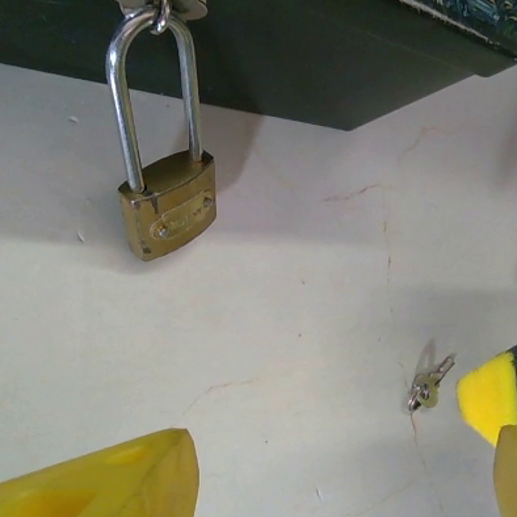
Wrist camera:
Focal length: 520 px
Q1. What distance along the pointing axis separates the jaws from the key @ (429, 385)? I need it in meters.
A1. About 0.130 m, forward only.

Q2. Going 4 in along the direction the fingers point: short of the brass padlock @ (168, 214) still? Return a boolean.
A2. false

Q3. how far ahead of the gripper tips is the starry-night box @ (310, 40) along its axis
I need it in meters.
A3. The starry-night box @ (310, 40): 0.088 m.

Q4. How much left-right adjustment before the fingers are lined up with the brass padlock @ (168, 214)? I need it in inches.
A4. Should be 2.0 in left.

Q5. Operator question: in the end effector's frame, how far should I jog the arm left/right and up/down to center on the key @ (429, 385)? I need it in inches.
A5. Go 1.7 in right and 3.5 in down.

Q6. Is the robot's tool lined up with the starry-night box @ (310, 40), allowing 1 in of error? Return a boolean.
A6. false

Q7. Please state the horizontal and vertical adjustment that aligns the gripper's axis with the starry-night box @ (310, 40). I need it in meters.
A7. Move 0.010 m left and 0.065 m up.

